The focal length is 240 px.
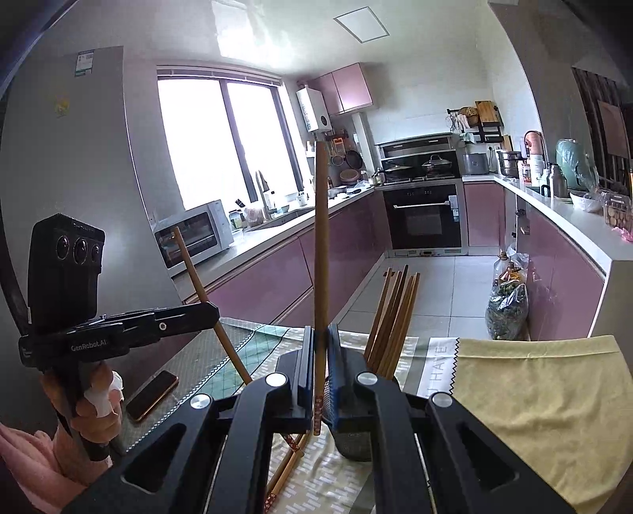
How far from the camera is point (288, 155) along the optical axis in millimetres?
2289

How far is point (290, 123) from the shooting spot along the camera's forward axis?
2152 mm

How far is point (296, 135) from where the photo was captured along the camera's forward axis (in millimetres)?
2187

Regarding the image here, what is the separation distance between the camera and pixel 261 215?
166.8 centimetres

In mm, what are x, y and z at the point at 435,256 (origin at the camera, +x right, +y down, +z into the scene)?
(1190, -174, 2258)

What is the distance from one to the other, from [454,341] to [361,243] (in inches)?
68.67

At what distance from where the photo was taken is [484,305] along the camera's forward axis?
1.373 metres

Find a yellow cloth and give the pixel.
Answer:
(534, 395)

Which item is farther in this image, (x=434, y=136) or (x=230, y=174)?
(x=434, y=136)

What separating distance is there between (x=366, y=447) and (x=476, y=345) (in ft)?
0.777

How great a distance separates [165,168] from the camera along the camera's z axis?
3.651 feet

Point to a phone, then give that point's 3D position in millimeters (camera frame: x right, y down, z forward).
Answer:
[152,395], at (-352, 259, 381)

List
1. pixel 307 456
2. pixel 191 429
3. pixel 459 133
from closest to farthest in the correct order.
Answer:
1. pixel 191 429
2. pixel 307 456
3. pixel 459 133

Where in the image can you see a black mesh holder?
(352, 438)

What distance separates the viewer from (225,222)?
1138 mm

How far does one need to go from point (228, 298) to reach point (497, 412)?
915mm

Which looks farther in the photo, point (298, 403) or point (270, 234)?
point (270, 234)

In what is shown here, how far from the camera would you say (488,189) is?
5.512ft

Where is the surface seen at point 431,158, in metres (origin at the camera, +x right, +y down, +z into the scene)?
(1.134, -1.163, 2.057)

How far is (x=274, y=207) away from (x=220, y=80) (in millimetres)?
1283
